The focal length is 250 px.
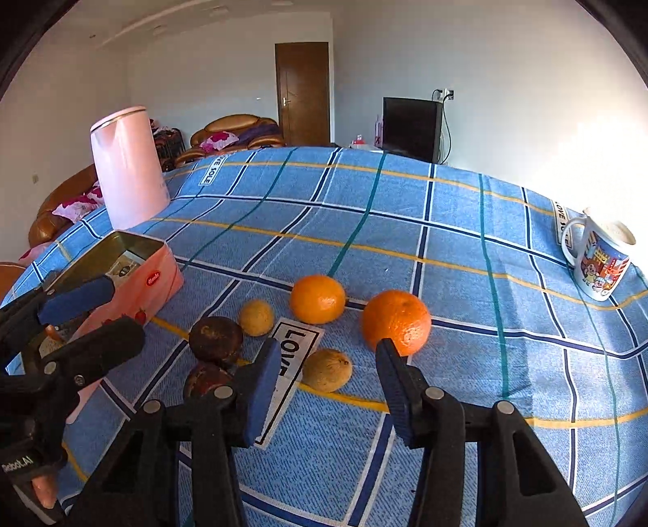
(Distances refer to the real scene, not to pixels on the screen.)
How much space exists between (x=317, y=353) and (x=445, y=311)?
11.3 cm

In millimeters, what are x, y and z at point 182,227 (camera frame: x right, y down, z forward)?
(-205, -55, 320)

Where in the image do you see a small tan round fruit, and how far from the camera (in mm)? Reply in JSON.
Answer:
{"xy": [327, 370], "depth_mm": 132}

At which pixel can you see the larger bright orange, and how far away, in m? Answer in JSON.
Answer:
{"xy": [396, 322], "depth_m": 0.142}

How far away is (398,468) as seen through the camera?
0.314 feet

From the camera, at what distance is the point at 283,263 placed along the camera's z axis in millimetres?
241

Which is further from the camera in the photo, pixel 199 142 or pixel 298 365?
pixel 199 142

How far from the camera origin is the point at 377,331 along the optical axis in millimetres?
148

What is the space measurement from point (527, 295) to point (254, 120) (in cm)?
395.0

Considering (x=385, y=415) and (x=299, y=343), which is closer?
(x=385, y=415)

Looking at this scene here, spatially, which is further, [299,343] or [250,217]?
[250,217]

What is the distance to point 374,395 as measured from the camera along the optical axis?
134 mm

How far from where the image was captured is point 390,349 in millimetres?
104

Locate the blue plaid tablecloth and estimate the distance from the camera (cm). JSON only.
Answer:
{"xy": [405, 211], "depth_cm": 31.1}

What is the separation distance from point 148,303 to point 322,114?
4524 mm

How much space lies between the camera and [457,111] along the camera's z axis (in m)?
1.19

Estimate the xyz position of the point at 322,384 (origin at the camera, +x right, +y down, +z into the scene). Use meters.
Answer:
(-0.001, 0.069, 0.131)

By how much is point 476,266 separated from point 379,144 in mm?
2279

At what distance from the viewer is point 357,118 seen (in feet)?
9.46

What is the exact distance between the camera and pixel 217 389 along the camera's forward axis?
2.91 inches
